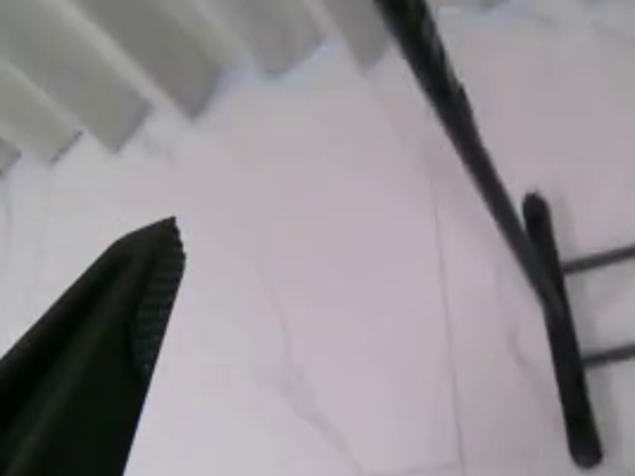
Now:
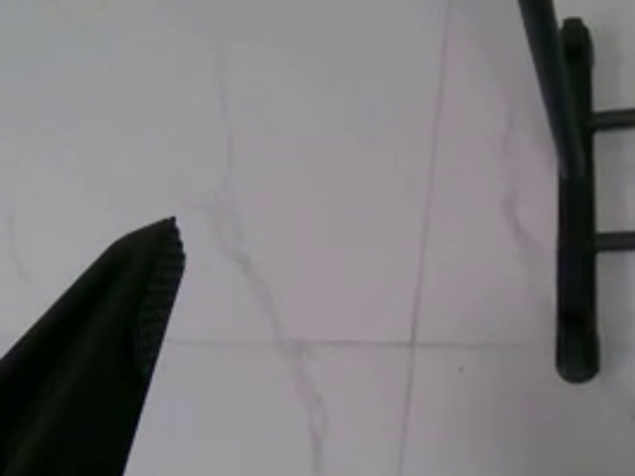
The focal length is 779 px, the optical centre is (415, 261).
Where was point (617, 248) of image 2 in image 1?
[598, 362]
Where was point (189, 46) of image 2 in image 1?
[233, 250]
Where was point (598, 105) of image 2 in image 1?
[562, 257]
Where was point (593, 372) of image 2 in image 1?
[599, 458]
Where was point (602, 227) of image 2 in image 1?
[584, 347]
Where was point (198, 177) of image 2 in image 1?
[265, 356]
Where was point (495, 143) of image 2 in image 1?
[492, 295]
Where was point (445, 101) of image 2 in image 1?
[447, 267]
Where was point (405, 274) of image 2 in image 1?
[445, 408]
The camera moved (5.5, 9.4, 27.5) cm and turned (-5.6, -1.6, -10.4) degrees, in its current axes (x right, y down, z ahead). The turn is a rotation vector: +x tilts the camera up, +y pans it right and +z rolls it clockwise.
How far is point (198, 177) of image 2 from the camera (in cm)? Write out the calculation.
In image 1: (265, 356)
Lens distortion: small
Corrected for the turn = (265, 356) rotated by (5.6, 1.6, 10.4) degrees = (280, 253)
Parallax in x = 280 - 198 = 82 px
Pixels from centre = 280 - 415 = -135 px
Depth = (focal length * move right - pixels from centre * move ahead) / parallax = (779 * 5.5 - (-135) * 27.5) / 82 = (4284.5 - (-3712.5)) / 82 = 7997 / 82 = 97.5 cm
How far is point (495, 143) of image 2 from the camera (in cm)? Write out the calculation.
In image 1: (492, 295)
Lens distortion: small
Corrected for the turn = (492, 295) rotated by (5.6, 1.6, 10.4) degrees = (513, 235)
Parallax in y = 235 - 143 = 92 px
Pixels from centre = 235 - 261 = -26 px
Depth = (focal length * move down - pixels from centre * move ahead) / parallax = (779 * 9.4 - (-26) * 27.5) / 92 = (7322.6 - (-715)) / 92 = 8037.6 / 92 = 87.4 cm
